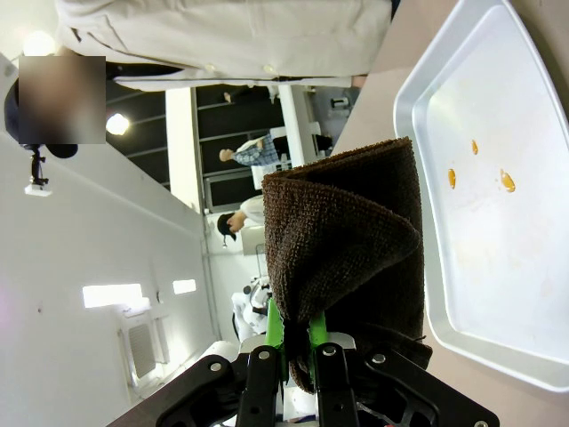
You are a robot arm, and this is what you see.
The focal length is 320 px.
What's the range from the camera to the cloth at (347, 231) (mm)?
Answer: 115 millimeters.
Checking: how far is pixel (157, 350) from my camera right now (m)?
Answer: 3.107 meters.
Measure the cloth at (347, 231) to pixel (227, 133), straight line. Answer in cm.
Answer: 596.5 centimeters.
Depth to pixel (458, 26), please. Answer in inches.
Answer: 10.0 inches.
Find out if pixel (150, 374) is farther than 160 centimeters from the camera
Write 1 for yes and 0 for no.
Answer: 1
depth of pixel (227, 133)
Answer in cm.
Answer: 576.6 centimeters.
